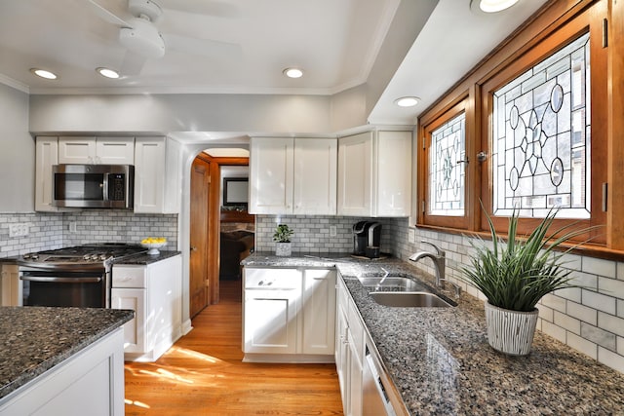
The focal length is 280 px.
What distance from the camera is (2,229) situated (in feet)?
8.39

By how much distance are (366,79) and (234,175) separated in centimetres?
377

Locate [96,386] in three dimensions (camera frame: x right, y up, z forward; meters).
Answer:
(-0.80, -0.66, 1.03)

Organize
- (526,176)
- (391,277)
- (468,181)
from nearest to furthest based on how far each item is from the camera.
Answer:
(526,176) < (468,181) < (391,277)

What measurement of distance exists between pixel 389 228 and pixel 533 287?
7.42ft

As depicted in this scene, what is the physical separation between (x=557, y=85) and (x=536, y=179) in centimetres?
38

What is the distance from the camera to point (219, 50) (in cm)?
172

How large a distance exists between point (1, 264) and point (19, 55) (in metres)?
1.75

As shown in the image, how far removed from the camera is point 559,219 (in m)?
1.03

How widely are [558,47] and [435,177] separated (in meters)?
1.21

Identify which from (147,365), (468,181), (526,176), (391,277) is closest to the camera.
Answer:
(526,176)

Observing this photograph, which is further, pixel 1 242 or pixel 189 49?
pixel 1 242

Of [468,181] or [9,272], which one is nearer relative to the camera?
[468,181]

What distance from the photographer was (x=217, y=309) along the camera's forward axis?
3.86 meters

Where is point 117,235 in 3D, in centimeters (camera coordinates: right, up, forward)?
(-218, -31, 311)

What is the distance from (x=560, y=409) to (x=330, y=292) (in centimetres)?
187

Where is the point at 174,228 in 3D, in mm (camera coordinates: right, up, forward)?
(-1522, -226, 3059)

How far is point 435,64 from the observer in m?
1.50

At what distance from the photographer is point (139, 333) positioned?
2.44 m

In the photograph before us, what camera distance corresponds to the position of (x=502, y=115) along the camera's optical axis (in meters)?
1.41

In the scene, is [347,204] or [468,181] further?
[347,204]

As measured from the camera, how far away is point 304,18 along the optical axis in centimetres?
168

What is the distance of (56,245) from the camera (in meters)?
3.05
